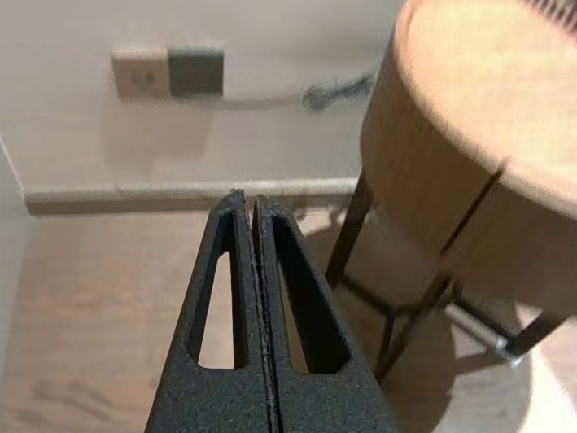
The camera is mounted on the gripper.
Query: delta depth the surface at column 141, row 60 vs the round tabletop at column 499, row 115? In inches, please. Number only. Don't guess: give 'not visible' if it isn't shown.
Result: 10.9
Query: The wooden floor at column 108, row 352 — depth? In inches, please. Number only. Don't guess: give 'not visible' if it isn't shown.
Result: 36.0
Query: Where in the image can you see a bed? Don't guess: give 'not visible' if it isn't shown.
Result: not visible
Query: Give the depth of the surface at column 91, row 388 relative to the camera. In inches, please. Number only.
Result: 34.4
Query: Check whether the surface at column 218, row 349 lies at a greater depth than the surface at column 115, row 216.
Result: no
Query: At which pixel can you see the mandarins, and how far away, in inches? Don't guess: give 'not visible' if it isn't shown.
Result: not visible
